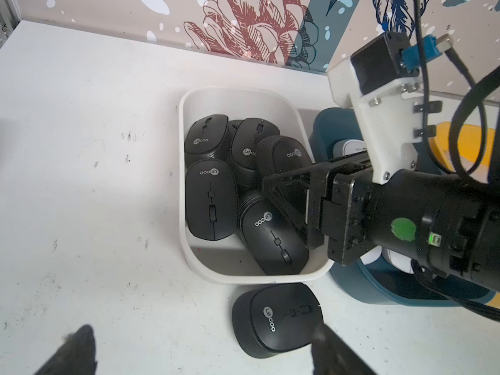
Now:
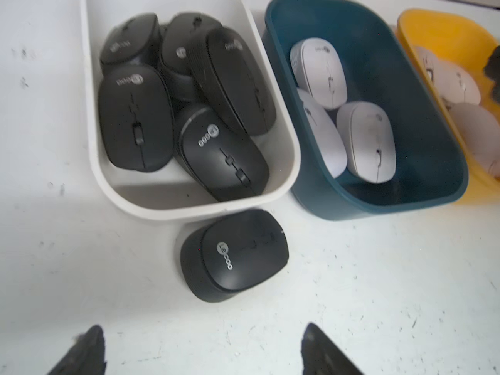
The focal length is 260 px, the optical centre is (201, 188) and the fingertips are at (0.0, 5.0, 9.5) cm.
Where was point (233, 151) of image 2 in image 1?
[281, 233]
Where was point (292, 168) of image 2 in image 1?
[328, 255]
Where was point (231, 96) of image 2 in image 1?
[286, 192]
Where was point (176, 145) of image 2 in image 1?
[237, 220]
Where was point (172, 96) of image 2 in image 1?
[237, 183]
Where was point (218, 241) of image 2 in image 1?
[264, 306]
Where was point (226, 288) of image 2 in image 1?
[268, 347]
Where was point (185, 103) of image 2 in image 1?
[247, 189]
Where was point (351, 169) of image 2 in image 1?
[386, 259]
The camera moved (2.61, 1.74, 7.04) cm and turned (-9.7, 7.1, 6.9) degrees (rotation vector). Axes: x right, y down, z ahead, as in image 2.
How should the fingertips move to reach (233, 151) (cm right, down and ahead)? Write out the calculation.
Same point in image 1: (281, 233)
Lens distortion: small, but non-square pixels can throw off triangulation
Depth by eye: about 22.0 cm
Right of the camera = (x - centre x) * depth / focal length = (233 - 201) * 22.0 / 260 = 2.7 cm
Down from the camera = (y - centre y) * depth / focal length = (151 - 188) * 22.0 / 260 = -3.1 cm
From the fingertips = (right, down, depth) - fingertips = (2.7, -3.1, 22.0) - (0.0, 5.0, 9.5) = (2.7, -8.1, 12.5) cm
If I closed now, would that point be between the fingertips? no
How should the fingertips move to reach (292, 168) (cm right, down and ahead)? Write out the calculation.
Same point in image 1: (328, 255)
Lens distortion: small, but non-square pixels can throw off triangulation
Depth by eye: about 20.7 cm
Right of the camera = (x - centre x) * depth / focal length = (292 - 201) * 20.7 / 260 = 7.2 cm
Down from the camera = (y - centre y) * depth / focal length = (168 - 188) * 20.7 / 260 = -1.6 cm
From the fingertips = (right, down, depth) - fingertips = (7.2, -1.6, 20.7) - (0.0, 5.0, 9.5) = (7.2, -6.6, 11.2) cm
If I closed now, would that point be between the fingertips? no
